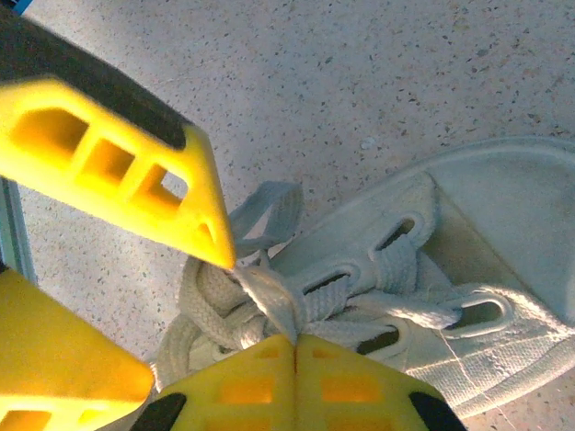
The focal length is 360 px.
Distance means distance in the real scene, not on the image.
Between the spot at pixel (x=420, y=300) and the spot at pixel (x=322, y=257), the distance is 43 mm.
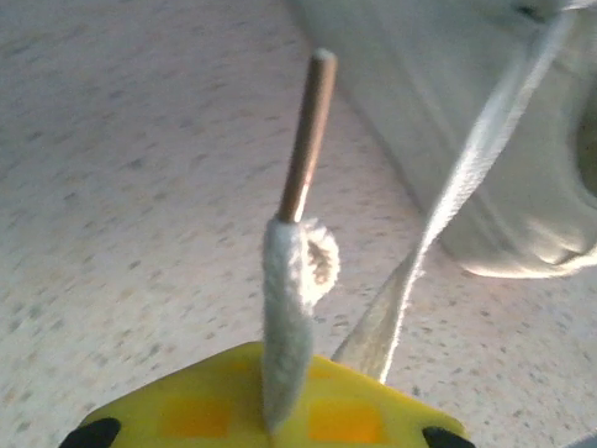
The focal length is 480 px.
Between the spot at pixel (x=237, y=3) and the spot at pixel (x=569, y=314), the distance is 261 mm.
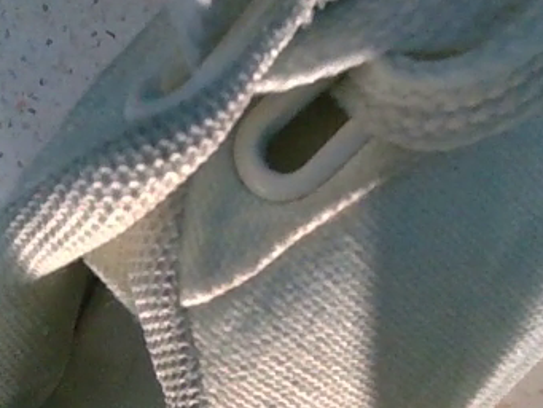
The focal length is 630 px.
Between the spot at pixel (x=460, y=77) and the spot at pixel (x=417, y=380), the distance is 41 mm.
